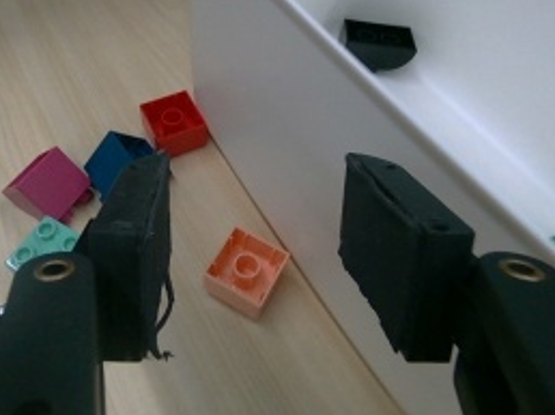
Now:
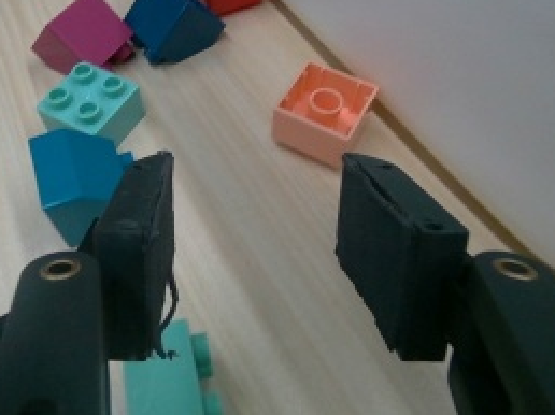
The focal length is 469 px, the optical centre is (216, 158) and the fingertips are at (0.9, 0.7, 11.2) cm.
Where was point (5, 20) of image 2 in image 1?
out of view
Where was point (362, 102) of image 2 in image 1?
[276, 267]
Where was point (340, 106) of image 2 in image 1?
[258, 270]
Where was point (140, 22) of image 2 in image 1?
[97, 171]
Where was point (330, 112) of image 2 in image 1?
[249, 277]
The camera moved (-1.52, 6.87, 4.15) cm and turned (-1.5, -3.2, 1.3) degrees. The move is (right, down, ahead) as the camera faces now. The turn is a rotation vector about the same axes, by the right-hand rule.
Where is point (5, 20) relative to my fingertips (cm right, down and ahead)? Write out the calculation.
In image 1: out of view, so can't triangulate
Estimated depth ≈ 25.5 cm
Right of the camera = (x - centre x) · depth / focal length = (5 - 216) · 25.5 / 469 = -11.5 cm
Down from the camera = (y - centre y) · depth / focal length = (20 - 158) · 25.5 / 469 = -7.5 cm
Offset = (right, down, depth) - fingertips = (-11.5, -7.5, 25.5) - (0.9, 0.7, 11.2) = (-12.4, -8.2, 14.3) cm
Between the fingers? no
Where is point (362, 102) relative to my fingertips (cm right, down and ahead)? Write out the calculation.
In image 1: (276, 267)
Lens distortion: small
Corrected for the turn = (276, 267) rotated by (1.5, 3.2, -1.3) degrees = (305, 253)
Parallax in y = 253 - 102 = 151 px
Pixels from centre = 253 - 158 = 95 px
Depth = (focal length · move down - pixels from centre · move ahead) / parallax = (469 · 6.87 - 95 · 4.15) / 151 = (3222.03 - 394.25) / 151 = 2827.78 / 151 = 18.7 cm
Right of the camera = (x - centre x) · depth / focal length = (362 - 216) · 18.7 / 469 = 5.8 cm
Down from the camera = (y - centre y) · depth / focal length = (102 - 158) · 18.7 / 469 = -2.2 cm
Offset = (right, down, depth) - fingertips = (5.8, -2.2, 18.7) - (0.9, 0.7, 11.2) = (4.9, -2.9, 7.5) cm
Between the fingers? no
